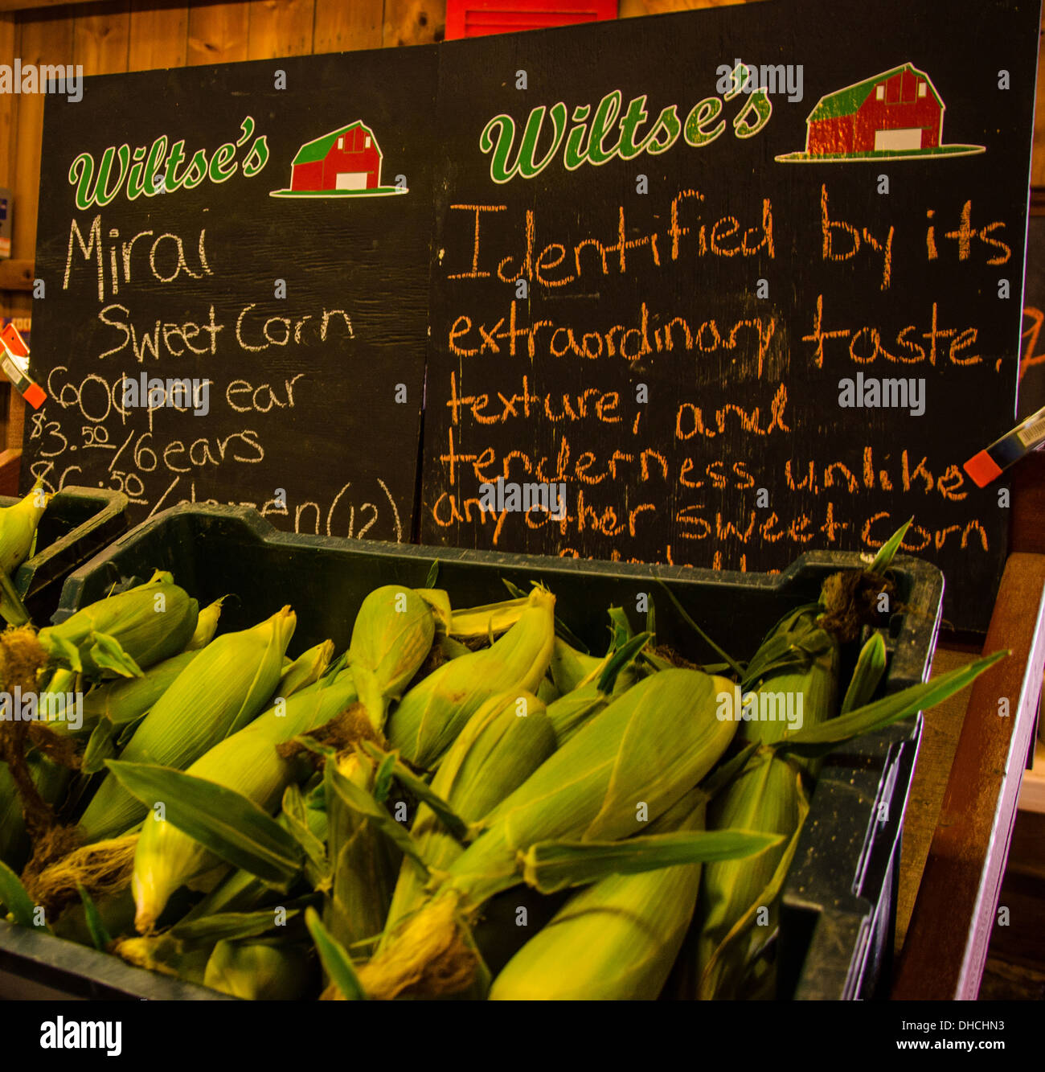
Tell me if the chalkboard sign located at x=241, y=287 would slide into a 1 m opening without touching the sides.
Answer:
Yes
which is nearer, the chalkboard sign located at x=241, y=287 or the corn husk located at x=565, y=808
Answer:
The corn husk
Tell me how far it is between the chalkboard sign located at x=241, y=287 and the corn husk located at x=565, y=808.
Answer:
0.912 m
